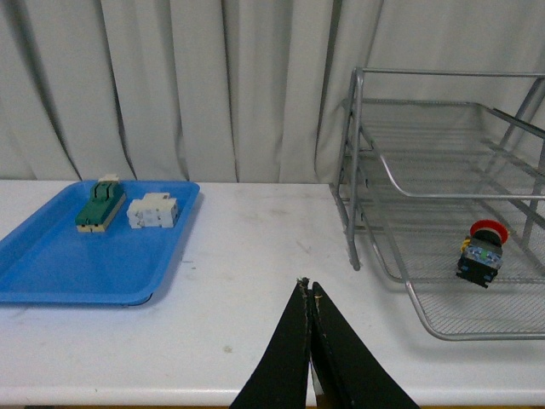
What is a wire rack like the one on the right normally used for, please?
Holding or storing things
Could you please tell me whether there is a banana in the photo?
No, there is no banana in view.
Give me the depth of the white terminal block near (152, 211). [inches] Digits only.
23.4
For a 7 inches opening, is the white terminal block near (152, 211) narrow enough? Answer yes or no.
yes
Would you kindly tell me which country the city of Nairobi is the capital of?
Nairobi is the capital of Kenya.
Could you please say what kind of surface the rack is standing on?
A white tabletop
